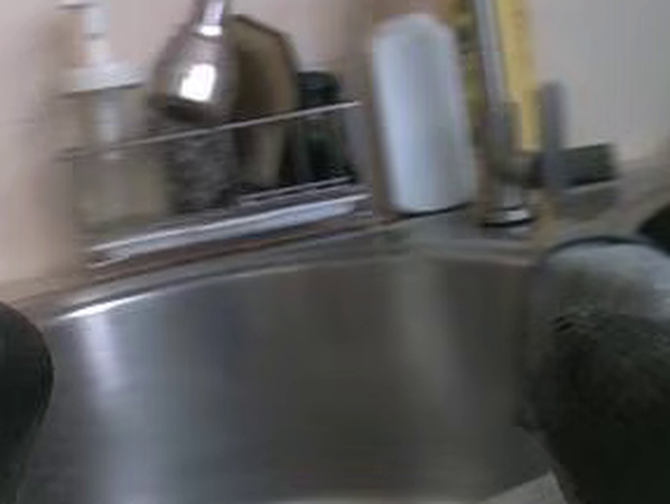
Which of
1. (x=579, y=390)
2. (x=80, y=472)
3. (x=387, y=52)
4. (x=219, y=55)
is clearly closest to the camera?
(x=579, y=390)

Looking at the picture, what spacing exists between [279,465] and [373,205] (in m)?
0.19

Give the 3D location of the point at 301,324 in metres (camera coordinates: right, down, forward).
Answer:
(-0.022, 0.045, 0.590)

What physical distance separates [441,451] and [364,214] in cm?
16.2

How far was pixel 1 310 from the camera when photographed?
0.10m

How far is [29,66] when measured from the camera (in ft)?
2.08

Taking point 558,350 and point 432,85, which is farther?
point 432,85

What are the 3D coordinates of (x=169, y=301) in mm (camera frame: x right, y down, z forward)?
(-102, 30, 580)

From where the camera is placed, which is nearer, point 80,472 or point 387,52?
point 80,472

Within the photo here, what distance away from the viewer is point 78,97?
1.977 ft

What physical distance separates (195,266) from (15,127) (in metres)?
0.17

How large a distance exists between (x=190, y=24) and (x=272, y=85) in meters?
0.16

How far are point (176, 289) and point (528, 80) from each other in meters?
0.28

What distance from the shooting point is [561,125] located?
0.57 meters

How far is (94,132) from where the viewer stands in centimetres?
61.3

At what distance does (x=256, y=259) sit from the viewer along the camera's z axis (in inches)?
23.95

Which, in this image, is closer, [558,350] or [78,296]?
[558,350]

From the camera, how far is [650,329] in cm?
9.5

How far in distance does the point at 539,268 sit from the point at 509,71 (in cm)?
20.0

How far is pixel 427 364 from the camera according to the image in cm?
56.6

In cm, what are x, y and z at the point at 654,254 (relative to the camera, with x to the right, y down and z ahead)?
(15.3, 0.1, 47.9)

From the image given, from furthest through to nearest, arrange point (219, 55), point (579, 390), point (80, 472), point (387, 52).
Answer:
point (387, 52)
point (80, 472)
point (219, 55)
point (579, 390)

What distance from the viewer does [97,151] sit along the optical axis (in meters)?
0.61
